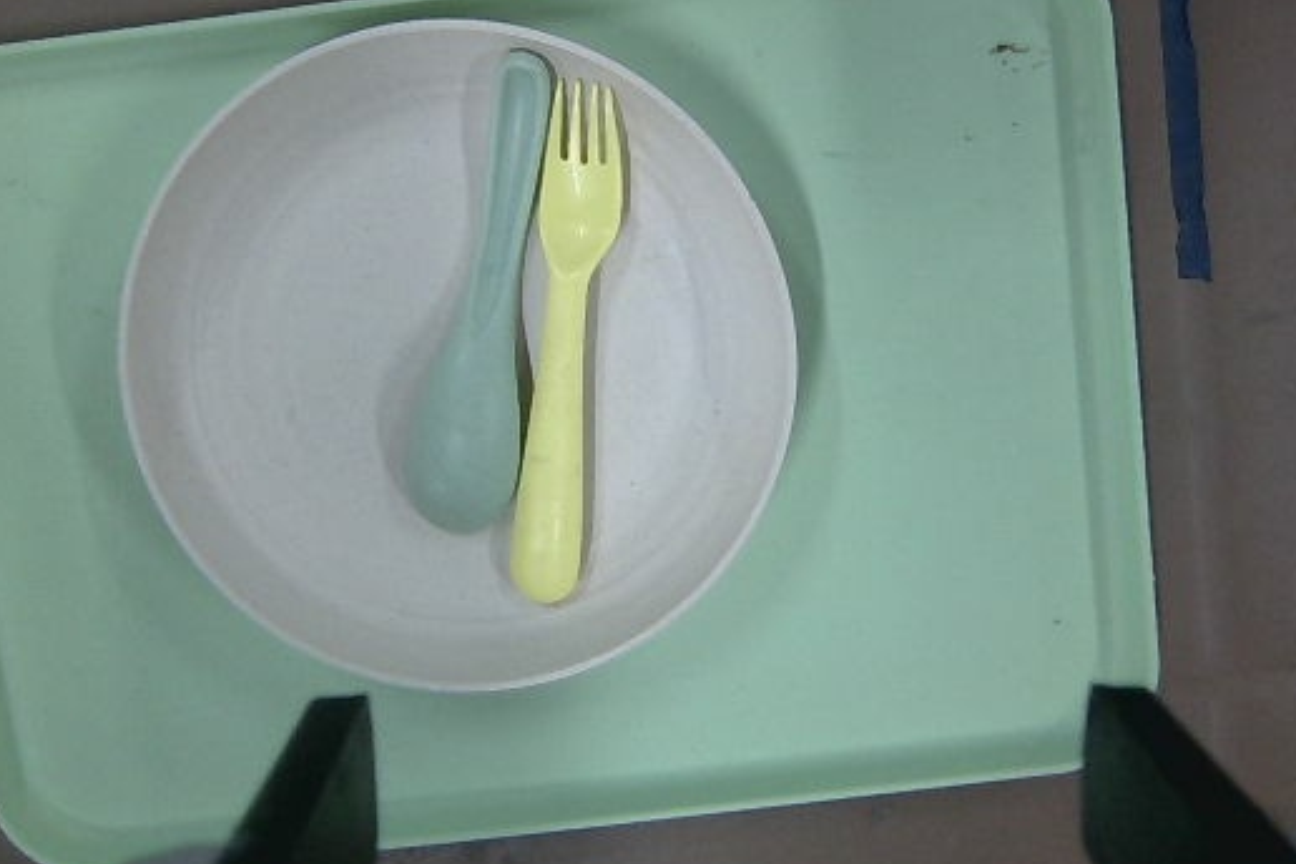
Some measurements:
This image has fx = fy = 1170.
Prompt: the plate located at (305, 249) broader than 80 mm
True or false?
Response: true

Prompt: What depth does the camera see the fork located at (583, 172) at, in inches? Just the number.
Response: 13.5

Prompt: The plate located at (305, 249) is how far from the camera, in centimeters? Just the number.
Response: 35.5

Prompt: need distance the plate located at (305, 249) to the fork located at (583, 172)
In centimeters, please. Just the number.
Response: 8.9

